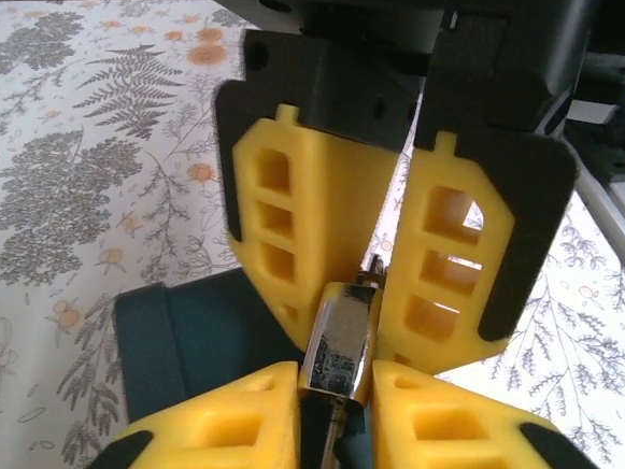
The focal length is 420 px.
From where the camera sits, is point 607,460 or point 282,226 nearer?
point 282,226

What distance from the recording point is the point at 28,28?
18.56 inches

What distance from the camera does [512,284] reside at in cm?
7.1

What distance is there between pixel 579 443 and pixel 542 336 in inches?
2.38

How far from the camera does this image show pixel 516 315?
7.3 centimetres

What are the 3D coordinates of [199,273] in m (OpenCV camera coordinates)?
(-0.075, 0.026, 0.281)

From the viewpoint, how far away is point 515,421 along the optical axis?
2.51 inches

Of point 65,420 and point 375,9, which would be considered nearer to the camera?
point 375,9

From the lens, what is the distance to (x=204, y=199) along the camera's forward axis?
1.050 ft

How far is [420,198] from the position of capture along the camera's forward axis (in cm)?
7.4

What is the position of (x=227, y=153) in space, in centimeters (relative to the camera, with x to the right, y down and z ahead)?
(-1.9, -1.9, 9.6)

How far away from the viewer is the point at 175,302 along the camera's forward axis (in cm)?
13.6

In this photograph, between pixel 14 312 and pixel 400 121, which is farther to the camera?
pixel 14 312

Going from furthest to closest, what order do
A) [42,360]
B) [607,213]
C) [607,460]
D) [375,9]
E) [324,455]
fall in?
[607,213] > [42,360] > [607,460] > [324,455] > [375,9]

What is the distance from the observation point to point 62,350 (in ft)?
0.82

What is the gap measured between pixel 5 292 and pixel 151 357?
8.38 inches

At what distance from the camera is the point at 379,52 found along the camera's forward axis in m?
0.09

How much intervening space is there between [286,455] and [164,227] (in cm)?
26.3

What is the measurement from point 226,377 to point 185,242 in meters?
0.19

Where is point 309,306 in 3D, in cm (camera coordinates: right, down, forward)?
(-0.1, 1.7, 10.2)

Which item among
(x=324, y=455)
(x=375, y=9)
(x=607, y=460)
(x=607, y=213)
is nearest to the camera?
(x=375, y=9)

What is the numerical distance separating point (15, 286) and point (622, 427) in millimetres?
371

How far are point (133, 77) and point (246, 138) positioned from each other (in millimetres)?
387
